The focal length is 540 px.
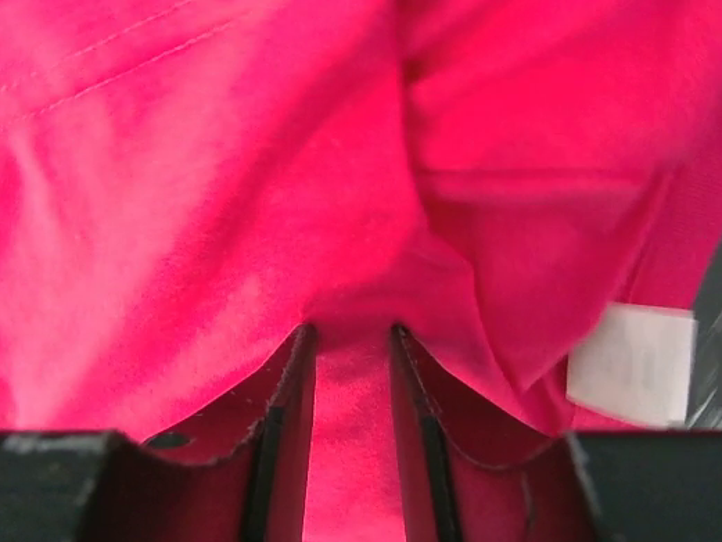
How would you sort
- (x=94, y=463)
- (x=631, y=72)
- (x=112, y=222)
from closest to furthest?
1. (x=94, y=463)
2. (x=631, y=72)
3. (x=112, y=222)

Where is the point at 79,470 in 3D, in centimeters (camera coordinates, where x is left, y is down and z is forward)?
(1.7, 1.2, 3.3)

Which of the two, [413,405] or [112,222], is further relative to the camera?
[112,222]

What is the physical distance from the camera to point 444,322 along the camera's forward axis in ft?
0.465

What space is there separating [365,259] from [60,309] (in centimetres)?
8.7

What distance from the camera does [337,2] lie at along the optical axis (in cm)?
11.4

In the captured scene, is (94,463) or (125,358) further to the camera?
(125,358)

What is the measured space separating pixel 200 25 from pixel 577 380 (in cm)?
13.2

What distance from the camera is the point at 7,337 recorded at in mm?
158

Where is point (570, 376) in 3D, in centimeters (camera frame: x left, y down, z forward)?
(-5.8, 2.9, 15.2)

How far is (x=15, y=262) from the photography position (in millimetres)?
149

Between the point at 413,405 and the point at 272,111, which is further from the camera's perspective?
the point at 272,111

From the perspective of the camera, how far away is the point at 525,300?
5.47 inches

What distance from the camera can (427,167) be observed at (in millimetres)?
129

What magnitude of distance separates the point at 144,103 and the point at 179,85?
1.1cm

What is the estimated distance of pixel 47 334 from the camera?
0.503 feet

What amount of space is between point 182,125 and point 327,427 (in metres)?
0.090

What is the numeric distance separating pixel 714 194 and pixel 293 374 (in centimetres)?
10.6

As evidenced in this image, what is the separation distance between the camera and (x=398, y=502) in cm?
16.3

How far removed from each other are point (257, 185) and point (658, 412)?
11.6 centimetres

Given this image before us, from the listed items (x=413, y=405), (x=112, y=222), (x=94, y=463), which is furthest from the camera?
(x=112, y=222)

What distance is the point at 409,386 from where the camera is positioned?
10.3cm

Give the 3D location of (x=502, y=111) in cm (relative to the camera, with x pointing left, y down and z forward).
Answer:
(-3.2, -3.6, 12.4)
